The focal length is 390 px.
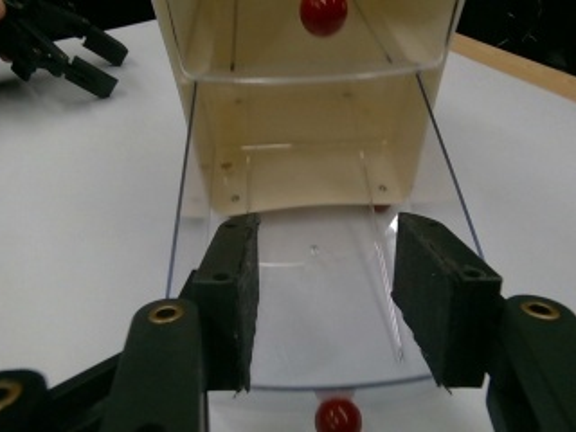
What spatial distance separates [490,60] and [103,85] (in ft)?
1.36

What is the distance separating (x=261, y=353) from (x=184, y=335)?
0.14 meters

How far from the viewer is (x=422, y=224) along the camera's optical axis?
9.4 centimetres

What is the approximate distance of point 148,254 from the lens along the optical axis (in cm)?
24.0

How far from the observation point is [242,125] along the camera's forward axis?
27.0 cm

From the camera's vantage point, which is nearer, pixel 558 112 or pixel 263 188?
pixel 263 188

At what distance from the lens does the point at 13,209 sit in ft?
0.89

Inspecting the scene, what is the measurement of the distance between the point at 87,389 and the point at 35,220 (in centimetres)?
24.3

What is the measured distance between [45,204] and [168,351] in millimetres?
264

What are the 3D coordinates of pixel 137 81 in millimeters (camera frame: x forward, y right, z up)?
(398, -152, 136)

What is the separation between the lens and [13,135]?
0.33 metres

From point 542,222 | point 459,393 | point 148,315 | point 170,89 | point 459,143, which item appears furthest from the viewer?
point 170,89

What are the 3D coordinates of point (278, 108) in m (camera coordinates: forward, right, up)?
(0.265, -0.007, 0.072)

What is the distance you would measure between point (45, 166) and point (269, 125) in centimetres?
17.9

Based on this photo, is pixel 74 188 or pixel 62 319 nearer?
pixel 62 319

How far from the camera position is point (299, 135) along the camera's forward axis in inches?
10.90

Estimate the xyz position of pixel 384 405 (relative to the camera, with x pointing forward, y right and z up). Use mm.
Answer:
(177, 44, -87)

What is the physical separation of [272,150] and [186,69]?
0.11 m

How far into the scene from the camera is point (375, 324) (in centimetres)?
20.3

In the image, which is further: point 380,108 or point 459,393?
point 380,108

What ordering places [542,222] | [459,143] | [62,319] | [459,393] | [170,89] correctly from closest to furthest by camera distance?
[459,393], [62,319], [542,222], [459,143], [170,89]

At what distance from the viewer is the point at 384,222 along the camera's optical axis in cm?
25.2

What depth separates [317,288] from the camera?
0.717ft
